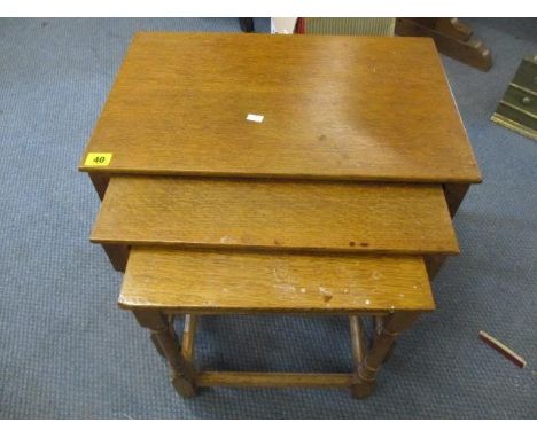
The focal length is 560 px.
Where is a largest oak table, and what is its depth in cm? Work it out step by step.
Location: (290, 143)
Edge pixels: (94, 181), (480, 178)
Span in pixels = √((480 − 94)² + (181 − 178)²) = 386 px
Physical span ≈ 58.7 cm
Distance = focal length × physical span / span in pixels = 560 × 58.7 / 386 = 85.2 cm
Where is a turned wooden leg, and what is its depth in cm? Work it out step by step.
Location: (169, 350)
Edge pixels: (148, 311), (194, 395)
Span in pixels = √((194 − 148)² + (395 − 311)²) = 96 px
Physical span ≈ 14.9 cm
Distance = focal length × physical span / span in pixels = 560 × 14.9 / 96 = 86.9 cm
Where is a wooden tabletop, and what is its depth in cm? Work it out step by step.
Location: (293, 104)
Edge pixels: (107, 104), (458, 115)
Span in pixels = √((458 − 107)² + (115 − 104)²) = 351 px
Physical span ≈ 56.7 cm
Distance = focal length × physical span / span in pixels = 560 × 56.7 / 351 = 90.5 cm
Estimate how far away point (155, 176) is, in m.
0.84
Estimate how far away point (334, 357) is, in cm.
107.6
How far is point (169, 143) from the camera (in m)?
0.86
